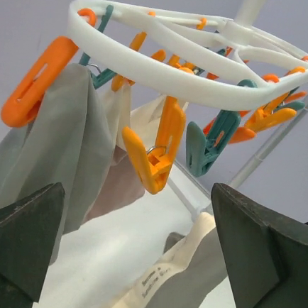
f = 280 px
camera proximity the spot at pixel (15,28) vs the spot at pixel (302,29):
spot at pixel (15,28)
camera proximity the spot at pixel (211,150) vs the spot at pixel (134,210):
spot at pixel (211,150)
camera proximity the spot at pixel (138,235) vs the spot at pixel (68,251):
spot at pixel (68,251)
